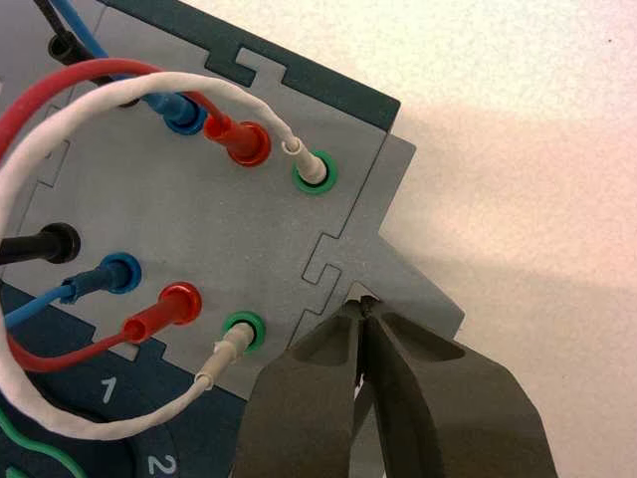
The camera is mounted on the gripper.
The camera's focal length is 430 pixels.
Comparing the surface at (633, 378) and the surface at (144, 344), the smaller distance from the camera belongs to the surface at (144, 344).
Relative to the camera, the grey jack plate at (195, 213) sits at a depth of 14 cm.
The distance between the lens and the surface at (519, 330) is 21 cm.
The estimated depth of the surface at (425, 56) from the camera is 21 cm.
In camera coordinates, the surface at (525, 20) has a depth of 20 cm.
In the real scene, the surface at (519, 330) and the surface at (144, 344) are separated by 18 cm, point to point.
